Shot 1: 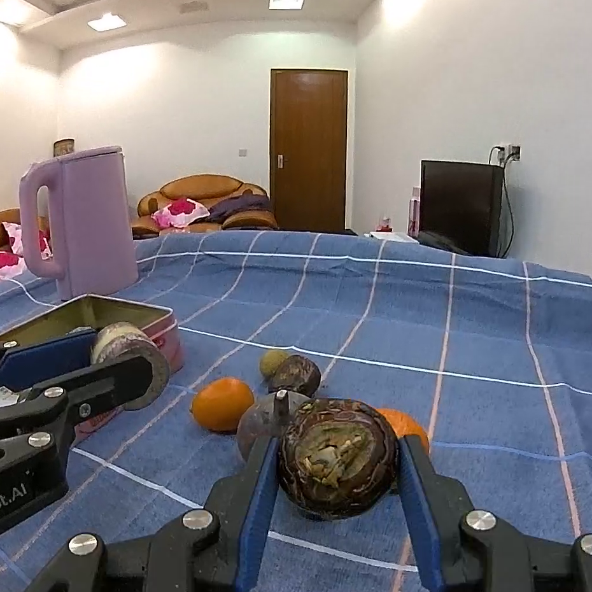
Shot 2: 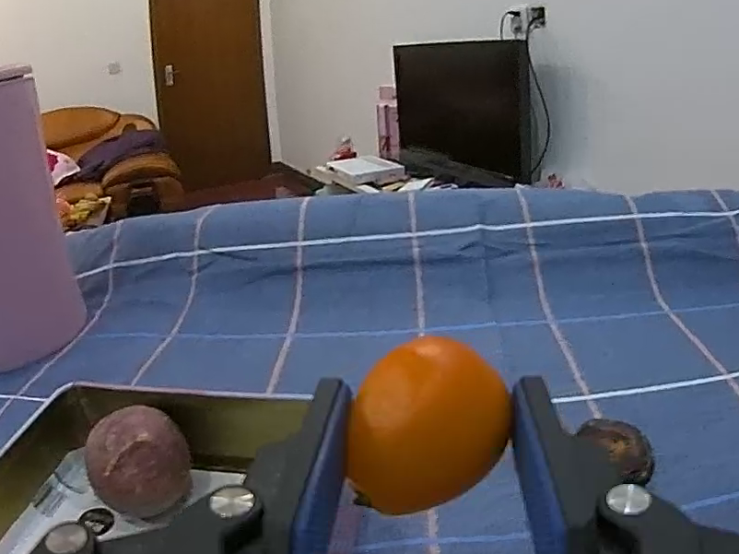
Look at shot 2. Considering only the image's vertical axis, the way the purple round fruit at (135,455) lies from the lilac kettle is down.
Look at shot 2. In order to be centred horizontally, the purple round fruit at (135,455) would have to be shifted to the right.
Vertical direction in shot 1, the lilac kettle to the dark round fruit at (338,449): down.
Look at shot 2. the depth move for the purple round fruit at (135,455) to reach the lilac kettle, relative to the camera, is farther
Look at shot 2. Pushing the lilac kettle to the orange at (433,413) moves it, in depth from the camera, closer
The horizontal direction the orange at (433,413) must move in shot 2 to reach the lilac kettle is left.
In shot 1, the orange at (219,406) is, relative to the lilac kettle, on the right.
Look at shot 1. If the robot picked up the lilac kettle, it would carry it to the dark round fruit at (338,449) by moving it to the right in the frame.
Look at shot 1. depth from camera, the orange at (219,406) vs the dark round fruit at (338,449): farther
